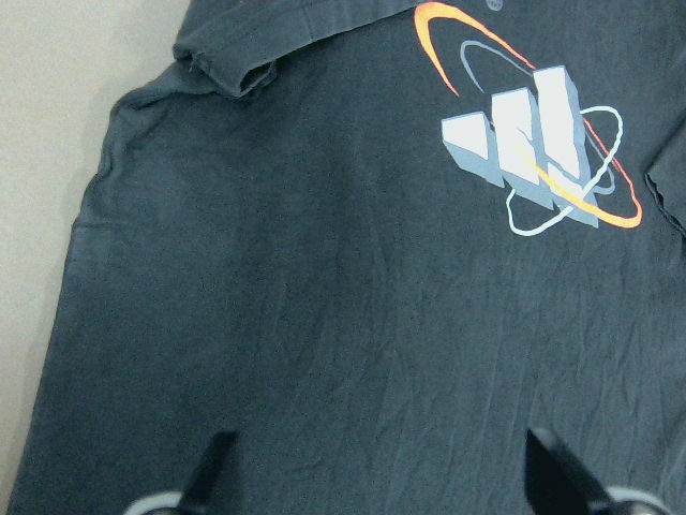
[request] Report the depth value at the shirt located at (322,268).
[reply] About 28.2 cm from the camera.
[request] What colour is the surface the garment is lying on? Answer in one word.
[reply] Beige
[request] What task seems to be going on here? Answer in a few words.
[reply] Folding or flattening a shirt
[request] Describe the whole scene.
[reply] A dark T-shirt is spread out on a pale surface, with parts of it folded over near the top. It has a printed logo of three slanted white bars with orange, white and grey loops around them. The dark tips of a gripper show at the bottom edge of the view.
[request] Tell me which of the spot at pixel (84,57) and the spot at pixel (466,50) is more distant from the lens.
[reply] The spot at pixel (466,50) is farther.
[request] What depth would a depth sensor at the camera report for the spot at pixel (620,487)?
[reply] Depth: 36.6 cm.
